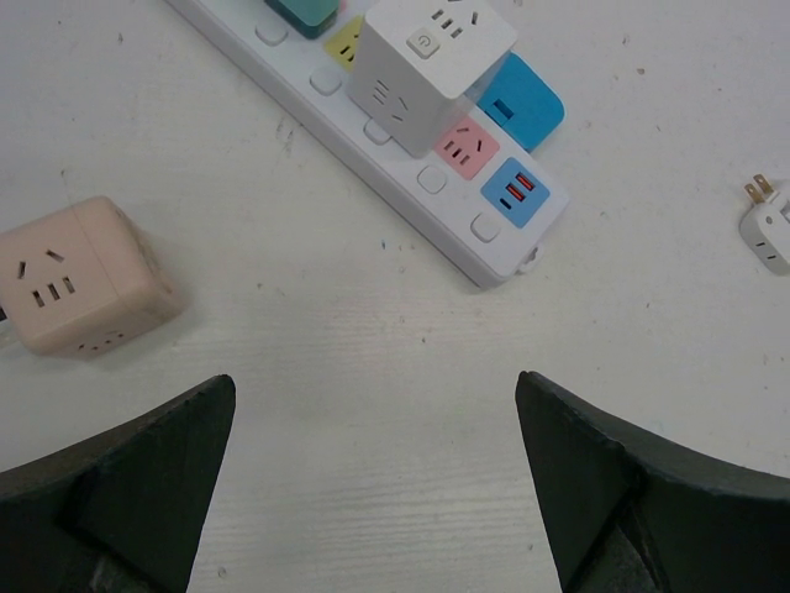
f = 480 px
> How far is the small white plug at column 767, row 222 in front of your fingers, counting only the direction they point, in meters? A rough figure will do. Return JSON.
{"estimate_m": 0.19}
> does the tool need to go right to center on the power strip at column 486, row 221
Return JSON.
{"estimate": true}
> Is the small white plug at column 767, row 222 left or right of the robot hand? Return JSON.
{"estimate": "right"}
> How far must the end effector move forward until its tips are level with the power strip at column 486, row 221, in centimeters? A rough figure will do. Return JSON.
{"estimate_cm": 14}
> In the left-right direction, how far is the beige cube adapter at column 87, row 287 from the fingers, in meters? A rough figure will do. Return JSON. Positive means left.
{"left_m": 0.13}
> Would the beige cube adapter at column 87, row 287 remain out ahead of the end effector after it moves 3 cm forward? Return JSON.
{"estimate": true}
